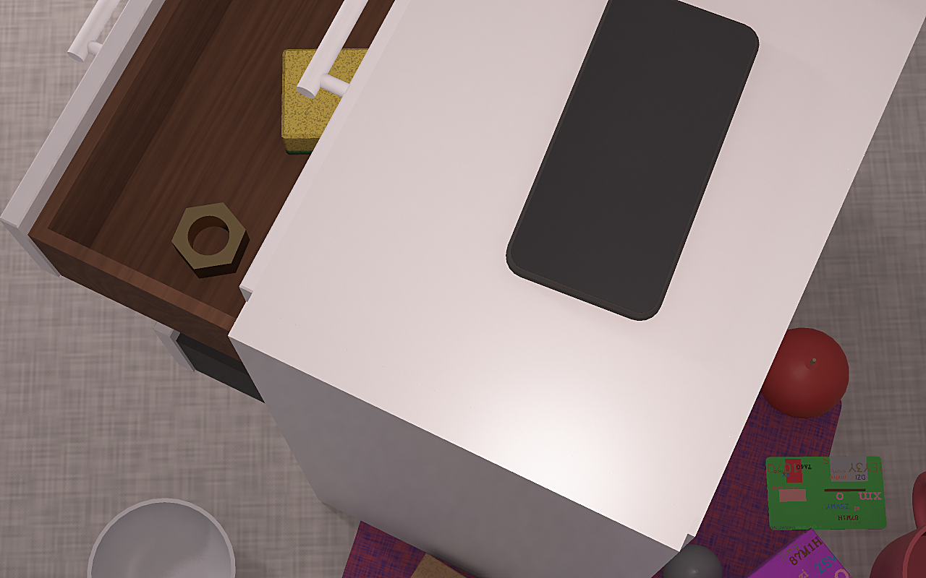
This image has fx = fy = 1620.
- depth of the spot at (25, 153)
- around 1.270 m
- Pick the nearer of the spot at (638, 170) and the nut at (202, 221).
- the spot at (638, 170)
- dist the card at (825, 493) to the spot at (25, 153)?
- around 0.666 m
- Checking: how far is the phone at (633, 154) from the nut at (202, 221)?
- around 0.328 m
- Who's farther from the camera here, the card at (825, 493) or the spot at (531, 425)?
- the card at (825, 493)
